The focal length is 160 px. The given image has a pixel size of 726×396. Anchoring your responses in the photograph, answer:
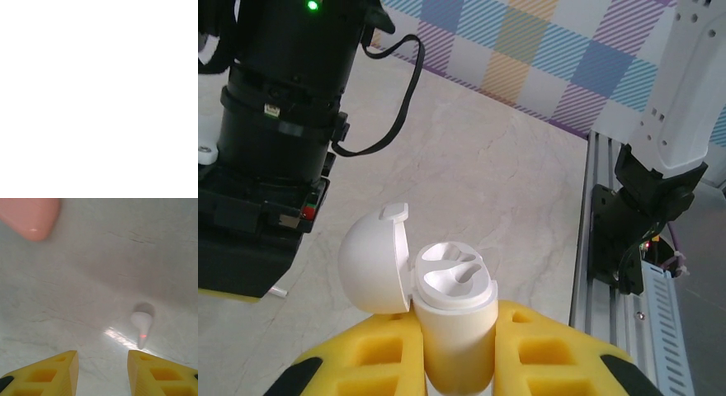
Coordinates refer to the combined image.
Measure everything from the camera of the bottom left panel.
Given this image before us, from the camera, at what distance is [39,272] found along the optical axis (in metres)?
0.154

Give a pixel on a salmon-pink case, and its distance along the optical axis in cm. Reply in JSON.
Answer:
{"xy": [25, 215], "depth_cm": 12.1}

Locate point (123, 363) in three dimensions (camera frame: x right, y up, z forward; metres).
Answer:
(0.022, -0.060, 0.147)

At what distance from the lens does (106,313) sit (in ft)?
0.462

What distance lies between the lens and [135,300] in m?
0.129

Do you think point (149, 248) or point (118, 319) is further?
point (118, 319)

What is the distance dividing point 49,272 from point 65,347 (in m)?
0.076

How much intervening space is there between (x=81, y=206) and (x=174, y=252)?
0.078 meters

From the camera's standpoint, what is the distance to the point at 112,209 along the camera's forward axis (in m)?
0.119

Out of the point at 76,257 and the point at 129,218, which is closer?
the point at 129,218

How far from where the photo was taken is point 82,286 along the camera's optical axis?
142 millimetres

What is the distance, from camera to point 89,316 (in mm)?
147

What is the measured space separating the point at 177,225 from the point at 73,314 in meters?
0.110

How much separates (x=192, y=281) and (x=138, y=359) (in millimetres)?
71

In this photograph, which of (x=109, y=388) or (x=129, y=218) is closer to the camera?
(x=129, y=218)

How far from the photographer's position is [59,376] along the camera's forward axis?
6.3cm

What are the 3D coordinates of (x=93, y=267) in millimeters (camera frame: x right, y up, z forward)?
(-5, 25, 135)

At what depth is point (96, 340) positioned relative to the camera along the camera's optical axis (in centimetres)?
15.1
